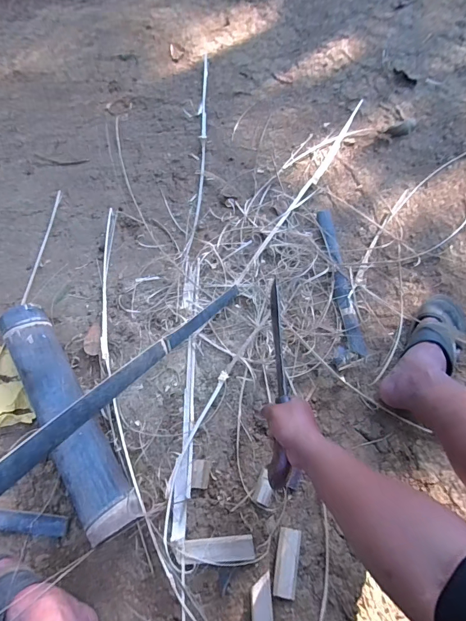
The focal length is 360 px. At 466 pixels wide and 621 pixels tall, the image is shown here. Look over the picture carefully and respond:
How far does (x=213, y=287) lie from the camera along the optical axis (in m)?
0.84

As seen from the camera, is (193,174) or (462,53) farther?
(462,53)

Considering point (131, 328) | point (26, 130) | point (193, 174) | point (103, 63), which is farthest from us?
point (103, 63)

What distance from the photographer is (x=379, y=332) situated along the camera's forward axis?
0.78 metres

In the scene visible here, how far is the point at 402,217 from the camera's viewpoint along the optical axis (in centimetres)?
92.3

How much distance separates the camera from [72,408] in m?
0.41

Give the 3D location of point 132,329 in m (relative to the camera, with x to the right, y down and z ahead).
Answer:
(-0.224, 0.042, 0.807)

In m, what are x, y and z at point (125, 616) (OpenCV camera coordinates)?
(-0.182, 0.519, 0.611)

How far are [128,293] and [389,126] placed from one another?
86.1cm

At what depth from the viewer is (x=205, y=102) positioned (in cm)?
110.4

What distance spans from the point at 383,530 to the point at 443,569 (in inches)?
2.09

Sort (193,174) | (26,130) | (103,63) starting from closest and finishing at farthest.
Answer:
(193,174)
(26,130)
(103,63)

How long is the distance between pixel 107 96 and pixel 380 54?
90.7 cm

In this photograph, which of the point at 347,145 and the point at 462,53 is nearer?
the point at 347,145

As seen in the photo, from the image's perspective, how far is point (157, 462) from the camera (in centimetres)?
69.4

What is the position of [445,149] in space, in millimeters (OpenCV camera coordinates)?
(602, -457, 1020)

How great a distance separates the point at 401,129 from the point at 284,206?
1.476ft

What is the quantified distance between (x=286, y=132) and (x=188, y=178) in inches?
12.88

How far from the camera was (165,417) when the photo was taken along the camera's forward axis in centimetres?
73.1

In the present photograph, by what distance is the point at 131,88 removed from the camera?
1.16 m

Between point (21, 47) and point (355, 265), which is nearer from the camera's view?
point (355, 265)

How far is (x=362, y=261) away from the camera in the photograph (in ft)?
2.82

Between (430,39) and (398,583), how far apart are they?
157.3 centimetres
